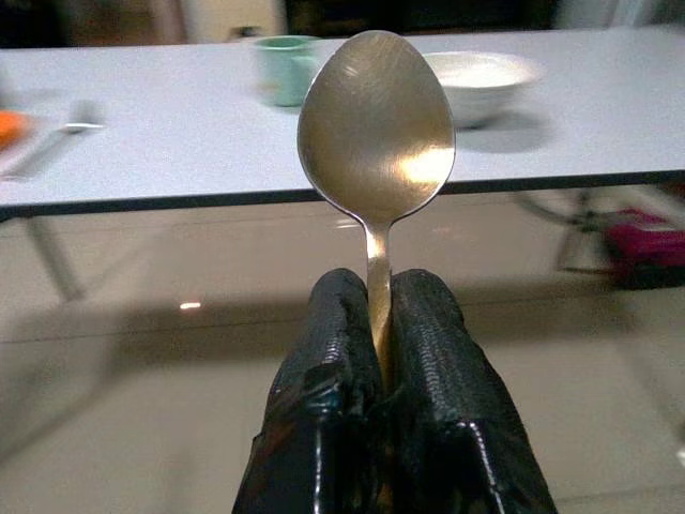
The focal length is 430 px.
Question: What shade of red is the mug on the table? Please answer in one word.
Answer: Green.

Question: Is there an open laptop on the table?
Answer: No, there is no laptop visible on the table.

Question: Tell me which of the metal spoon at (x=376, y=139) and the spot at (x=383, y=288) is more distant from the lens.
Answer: The metal spoon at (x=376, y=139) is further away.

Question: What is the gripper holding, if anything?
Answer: The gripper is holding a metal spoon.

